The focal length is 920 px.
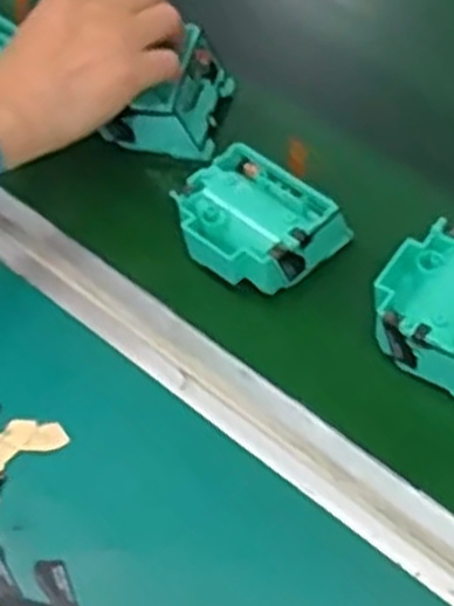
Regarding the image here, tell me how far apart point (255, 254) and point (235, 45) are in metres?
0.279

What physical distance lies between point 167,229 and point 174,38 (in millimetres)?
110

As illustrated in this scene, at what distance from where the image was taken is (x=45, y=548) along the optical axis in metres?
0.423

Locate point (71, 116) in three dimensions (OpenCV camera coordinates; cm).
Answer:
(-8.1, -9.6, 51.8)

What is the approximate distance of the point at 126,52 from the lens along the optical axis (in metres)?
0.521

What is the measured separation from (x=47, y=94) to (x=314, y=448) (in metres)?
0.231

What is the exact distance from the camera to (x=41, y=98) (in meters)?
0.508

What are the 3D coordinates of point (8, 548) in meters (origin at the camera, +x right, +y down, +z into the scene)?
(-0.101, 0.114, 0.424)

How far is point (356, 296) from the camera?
52.6 centimetres

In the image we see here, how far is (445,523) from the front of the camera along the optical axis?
422 millimetres

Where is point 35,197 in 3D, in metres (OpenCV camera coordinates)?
(-0.116, -0.062, 0.592)

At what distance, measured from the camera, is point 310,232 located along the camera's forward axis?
0.494 m

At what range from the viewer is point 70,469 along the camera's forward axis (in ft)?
1.473

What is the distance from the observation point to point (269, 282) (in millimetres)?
502

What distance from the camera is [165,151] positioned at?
0.591m

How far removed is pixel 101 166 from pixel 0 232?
79 mm
